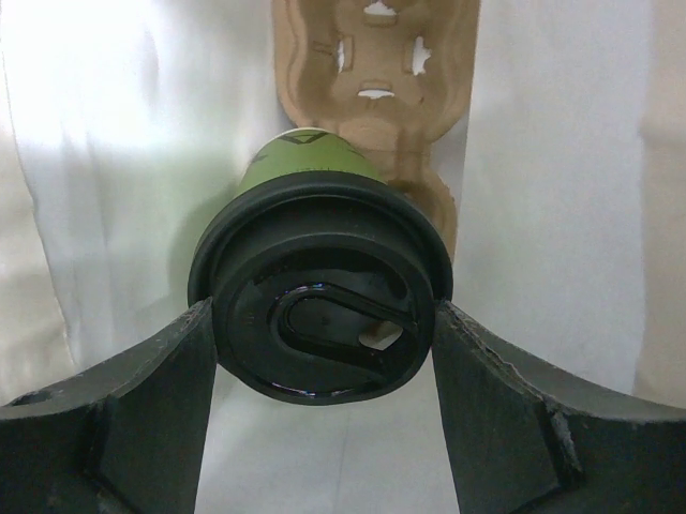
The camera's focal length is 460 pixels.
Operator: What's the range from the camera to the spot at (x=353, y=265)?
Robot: 13.7cm
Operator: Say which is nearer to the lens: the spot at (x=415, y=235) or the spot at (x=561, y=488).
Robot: the spot at (x=561, y=488)
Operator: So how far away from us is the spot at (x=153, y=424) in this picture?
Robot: 8.6cm
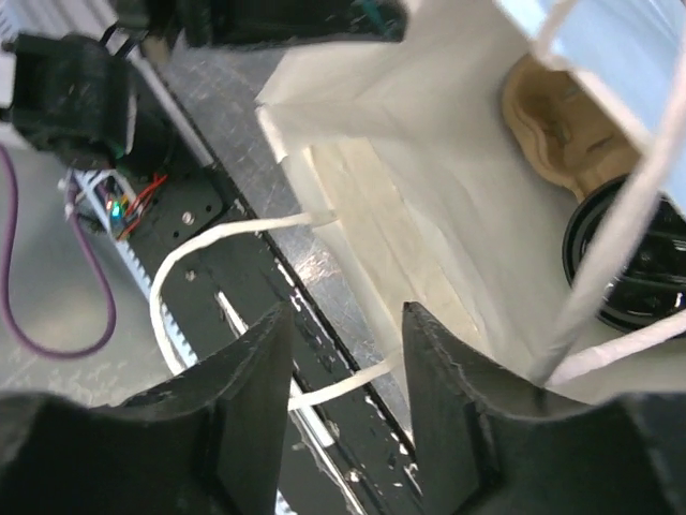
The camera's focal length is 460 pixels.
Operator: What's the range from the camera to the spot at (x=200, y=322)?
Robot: 42.9cm
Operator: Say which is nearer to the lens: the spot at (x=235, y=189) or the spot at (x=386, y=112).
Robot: the spot at (x=386, y=112)
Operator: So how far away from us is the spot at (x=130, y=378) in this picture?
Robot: 44.1cm
